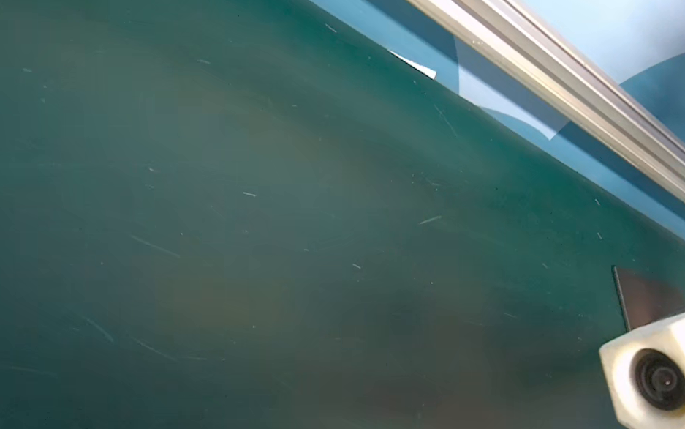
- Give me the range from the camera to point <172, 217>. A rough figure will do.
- roughly 240 millimeters
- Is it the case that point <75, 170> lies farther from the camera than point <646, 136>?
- no
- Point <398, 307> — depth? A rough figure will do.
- roughly 276 millimeters
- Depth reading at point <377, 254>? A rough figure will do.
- roughly 285 millimeters
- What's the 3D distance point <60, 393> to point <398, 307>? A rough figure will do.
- roughly 160 millimeters
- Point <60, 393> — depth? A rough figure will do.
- roughly 190 millimeters
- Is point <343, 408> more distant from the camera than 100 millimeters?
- yes
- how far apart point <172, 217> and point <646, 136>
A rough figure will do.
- roughly 395 millimeters
